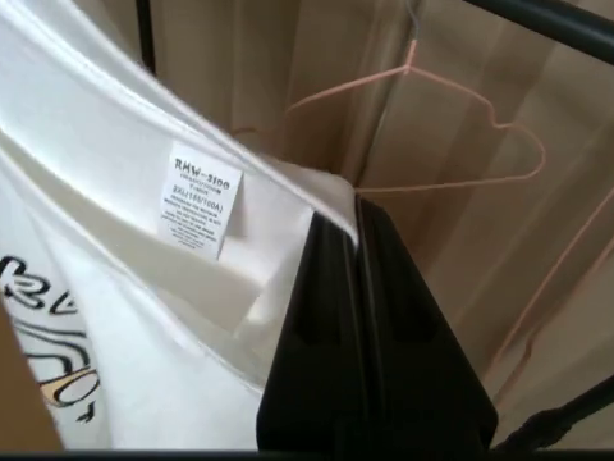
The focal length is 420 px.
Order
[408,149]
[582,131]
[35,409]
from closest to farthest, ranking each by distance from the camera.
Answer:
[582,131] → [408,149] → [35,409]

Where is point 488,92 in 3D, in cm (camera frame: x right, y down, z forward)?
(24.2, -18.3, 54.1)

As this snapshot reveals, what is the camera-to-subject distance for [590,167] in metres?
0.51

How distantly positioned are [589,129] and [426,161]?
23.4cm

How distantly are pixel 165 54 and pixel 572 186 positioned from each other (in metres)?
0.82

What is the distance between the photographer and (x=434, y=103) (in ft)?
1.96

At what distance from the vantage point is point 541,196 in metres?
0.57

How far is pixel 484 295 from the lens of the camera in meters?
0.76

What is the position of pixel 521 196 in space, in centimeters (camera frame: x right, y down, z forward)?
(31.5, -5.0, 59.6)

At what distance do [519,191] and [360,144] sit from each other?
0.905 ft

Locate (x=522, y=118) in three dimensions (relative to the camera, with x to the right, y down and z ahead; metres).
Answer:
(0.283, -0.147, 0.531)

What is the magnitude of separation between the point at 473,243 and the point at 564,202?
6.73 inches

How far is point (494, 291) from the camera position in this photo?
2.413ft

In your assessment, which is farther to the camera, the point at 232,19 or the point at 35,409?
the point at 35,409

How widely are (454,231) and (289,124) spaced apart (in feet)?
1.21

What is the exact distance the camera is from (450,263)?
76.3cm

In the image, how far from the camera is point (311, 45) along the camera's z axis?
2.195 ft

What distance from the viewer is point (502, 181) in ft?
1.96

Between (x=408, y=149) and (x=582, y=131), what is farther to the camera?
(x=408, y=149)

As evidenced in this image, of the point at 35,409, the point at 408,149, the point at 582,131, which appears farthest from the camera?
the point at 35,409

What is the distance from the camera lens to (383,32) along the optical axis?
583 millimetres

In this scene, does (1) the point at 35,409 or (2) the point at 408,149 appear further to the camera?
(1) the point at 35,409

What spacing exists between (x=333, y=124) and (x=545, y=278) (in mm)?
439
